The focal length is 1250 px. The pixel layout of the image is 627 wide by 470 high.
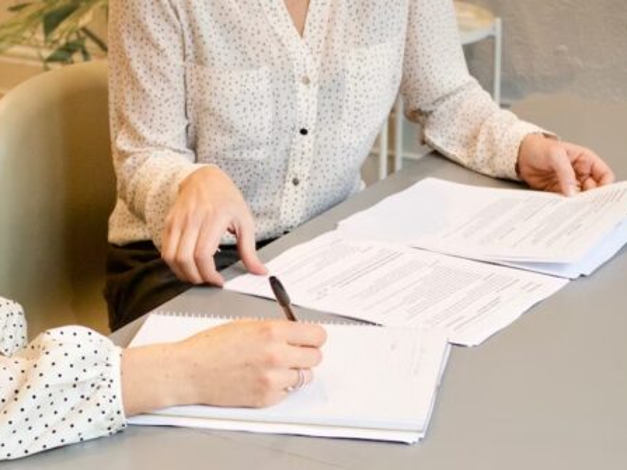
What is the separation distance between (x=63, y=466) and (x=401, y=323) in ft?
1.19

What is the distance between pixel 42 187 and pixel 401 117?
1.40 m

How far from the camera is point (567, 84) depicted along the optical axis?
109 inches

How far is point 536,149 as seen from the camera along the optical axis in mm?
1552

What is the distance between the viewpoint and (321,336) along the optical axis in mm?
1053

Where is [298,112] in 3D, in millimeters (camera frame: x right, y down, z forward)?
(-20, -155, 1590)

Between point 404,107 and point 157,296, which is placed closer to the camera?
point 157,296

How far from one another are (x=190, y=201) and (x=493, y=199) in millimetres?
402

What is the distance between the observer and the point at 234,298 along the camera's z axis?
4.10 feet

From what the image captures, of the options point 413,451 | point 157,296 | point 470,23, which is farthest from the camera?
point 470,23

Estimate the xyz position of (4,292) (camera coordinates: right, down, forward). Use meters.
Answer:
(-0.39, 0.07, 1.58)

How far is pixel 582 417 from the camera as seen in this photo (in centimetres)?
102

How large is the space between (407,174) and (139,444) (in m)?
0.73

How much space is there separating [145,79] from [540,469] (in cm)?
78

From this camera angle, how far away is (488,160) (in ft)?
5.30

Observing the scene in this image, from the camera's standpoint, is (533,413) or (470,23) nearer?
(533,413)

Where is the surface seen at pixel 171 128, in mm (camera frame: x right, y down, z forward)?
(-174, -131, 1533)

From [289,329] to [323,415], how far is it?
87 mm

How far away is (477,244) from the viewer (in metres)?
1.37

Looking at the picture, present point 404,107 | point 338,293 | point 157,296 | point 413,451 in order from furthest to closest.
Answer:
1. point 404,107
2. point 157,296
3. point 338,293
4. point 413,451

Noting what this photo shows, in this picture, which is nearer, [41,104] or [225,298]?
[225,298]

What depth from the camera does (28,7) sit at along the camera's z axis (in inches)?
127

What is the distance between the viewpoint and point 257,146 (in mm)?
1582
